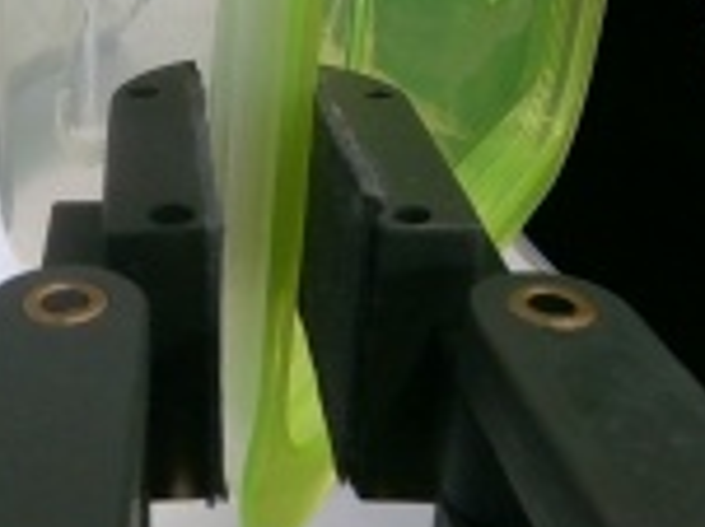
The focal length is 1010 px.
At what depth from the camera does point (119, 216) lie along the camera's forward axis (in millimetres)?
83

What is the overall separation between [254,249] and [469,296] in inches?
1.16

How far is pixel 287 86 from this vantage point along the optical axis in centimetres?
10.2

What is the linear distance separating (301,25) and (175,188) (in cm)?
2.4

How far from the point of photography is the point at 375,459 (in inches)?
3.61

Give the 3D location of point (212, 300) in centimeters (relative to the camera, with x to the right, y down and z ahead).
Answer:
(-1.2, 0.3, 8.3)

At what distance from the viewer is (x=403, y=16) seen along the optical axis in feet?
0.636

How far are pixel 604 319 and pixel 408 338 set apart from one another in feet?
0.053

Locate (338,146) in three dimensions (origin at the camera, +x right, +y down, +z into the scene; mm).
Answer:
(-2, -11, 97)

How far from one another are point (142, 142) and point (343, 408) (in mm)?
31

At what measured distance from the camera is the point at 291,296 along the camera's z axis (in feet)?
0.369

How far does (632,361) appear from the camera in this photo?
0.074 metres

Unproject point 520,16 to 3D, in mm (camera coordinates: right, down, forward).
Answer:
(34, -51, 212)

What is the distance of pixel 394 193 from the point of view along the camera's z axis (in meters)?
0.088

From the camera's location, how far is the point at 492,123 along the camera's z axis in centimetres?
22.0

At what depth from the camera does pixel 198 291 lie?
8.2 cm
